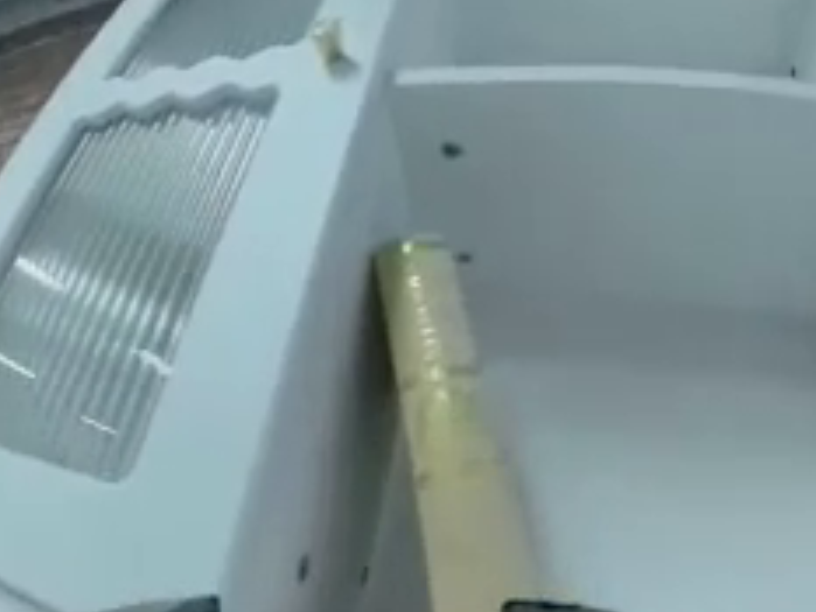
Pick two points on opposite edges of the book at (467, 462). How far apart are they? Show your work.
Physical size ≈ 4.6 cm
Endpoints: (406, 473), (503, 457)
Size in pixels = sqrt((503 - 406)^2 + (473 - 457)^2) = 98 px
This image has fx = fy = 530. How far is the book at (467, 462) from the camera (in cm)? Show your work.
Distance = focal length * physical size / size in pixels = 530 * 4.6 / 98 = 24.9 cm
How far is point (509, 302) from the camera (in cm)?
47.7
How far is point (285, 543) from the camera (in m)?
0.223
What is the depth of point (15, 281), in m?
0.309
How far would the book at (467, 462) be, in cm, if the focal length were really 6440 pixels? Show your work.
Distance = focal length * physical size / size in pixels = 6440 * 4.6 / 98 = 302.3 cm
